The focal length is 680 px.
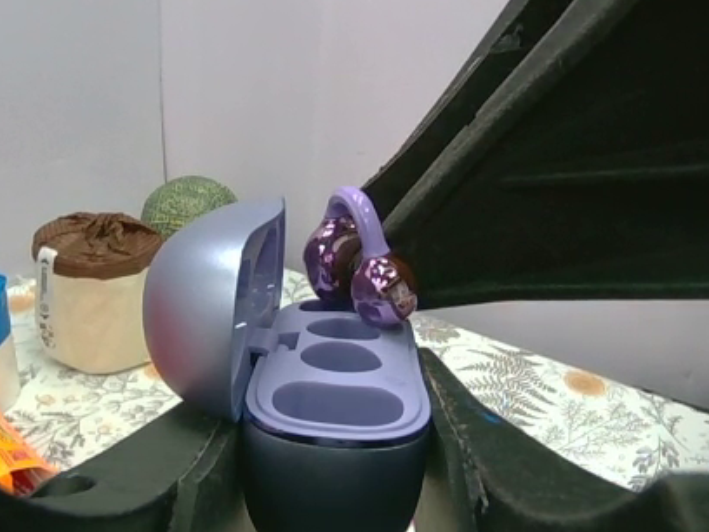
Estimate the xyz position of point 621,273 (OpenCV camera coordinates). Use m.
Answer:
(0.051, 0.002, 0.130)

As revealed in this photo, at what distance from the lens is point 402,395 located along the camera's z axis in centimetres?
10.4

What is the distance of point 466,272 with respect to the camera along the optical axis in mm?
133

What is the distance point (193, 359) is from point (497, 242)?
6.6 centimetres

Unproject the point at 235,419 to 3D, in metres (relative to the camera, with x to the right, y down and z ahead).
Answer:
(-0.017, 0.021, 0.094)

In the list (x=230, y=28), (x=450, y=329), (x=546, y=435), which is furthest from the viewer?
(x=230, y=28)

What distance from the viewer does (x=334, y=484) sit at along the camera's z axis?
0.088m

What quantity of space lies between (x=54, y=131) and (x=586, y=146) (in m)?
0.770

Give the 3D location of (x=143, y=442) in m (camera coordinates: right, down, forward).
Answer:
(-0.026, 0.022, 0.084)

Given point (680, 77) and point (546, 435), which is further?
point (546, 435)

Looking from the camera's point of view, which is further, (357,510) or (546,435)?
(546,435)

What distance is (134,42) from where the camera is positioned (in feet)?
2.754

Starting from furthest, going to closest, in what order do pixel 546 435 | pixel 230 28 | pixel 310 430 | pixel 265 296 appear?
1. pixel 230 28
2. pixel 546 435
3. pixel 265 296
4. pixel 310 430

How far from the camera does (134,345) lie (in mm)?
624

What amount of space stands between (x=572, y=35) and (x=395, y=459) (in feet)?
0.249

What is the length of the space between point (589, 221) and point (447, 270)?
2.8cm

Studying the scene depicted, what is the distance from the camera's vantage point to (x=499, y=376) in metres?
0.682

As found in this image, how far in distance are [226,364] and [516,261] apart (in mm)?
66

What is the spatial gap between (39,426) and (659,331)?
602 mm

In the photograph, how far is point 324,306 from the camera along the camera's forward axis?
0.131 metres

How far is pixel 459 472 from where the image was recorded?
0.080m

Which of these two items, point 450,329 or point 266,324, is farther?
point 450,329

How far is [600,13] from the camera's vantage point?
0.110m
